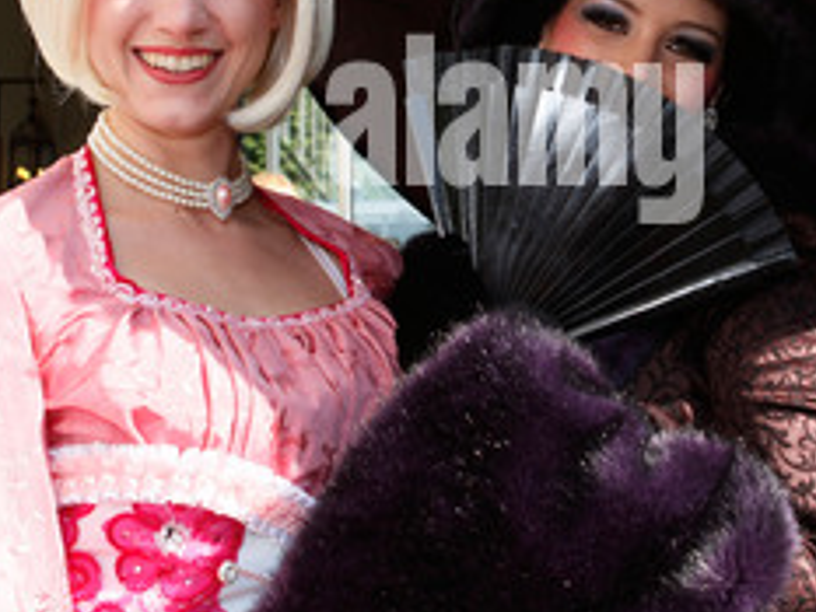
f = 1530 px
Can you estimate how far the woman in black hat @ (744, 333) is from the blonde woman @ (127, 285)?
Measured in 3D, the distance from the blonde woman @ (127, 285) to the woman in black hat @ (744, 333) is 41.5 cm.
